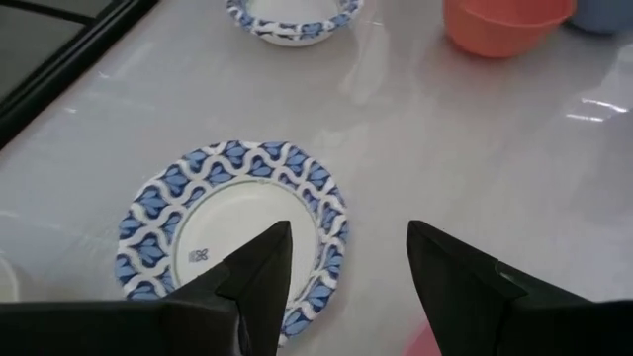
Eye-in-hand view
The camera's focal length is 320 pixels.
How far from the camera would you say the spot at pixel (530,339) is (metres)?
0.052

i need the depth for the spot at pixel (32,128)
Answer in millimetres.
368

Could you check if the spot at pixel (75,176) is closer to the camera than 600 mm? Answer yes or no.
Yes

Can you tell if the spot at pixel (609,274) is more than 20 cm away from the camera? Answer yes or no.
Yes

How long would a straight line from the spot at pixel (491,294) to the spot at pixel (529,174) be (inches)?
14.9

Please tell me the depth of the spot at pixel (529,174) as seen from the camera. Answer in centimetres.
37.3

